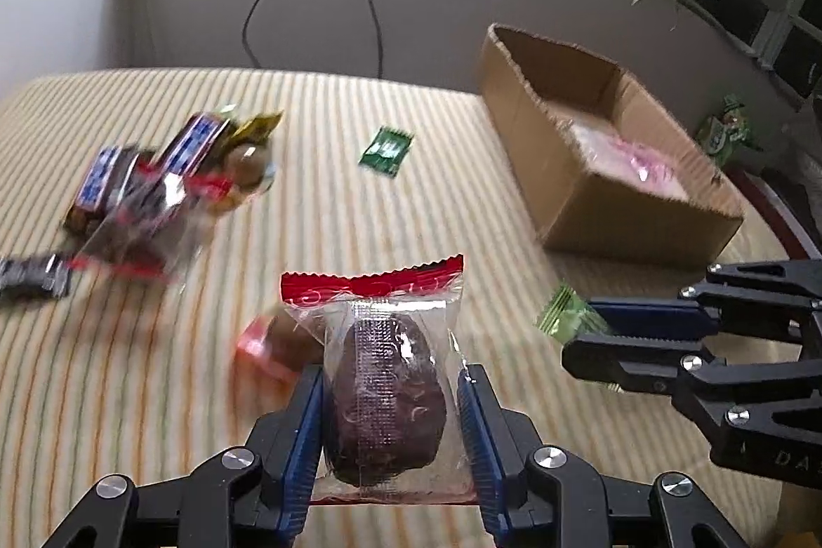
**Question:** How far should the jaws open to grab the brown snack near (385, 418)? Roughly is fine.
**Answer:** 30 mm.

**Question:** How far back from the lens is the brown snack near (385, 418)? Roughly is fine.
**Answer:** 102 mm.

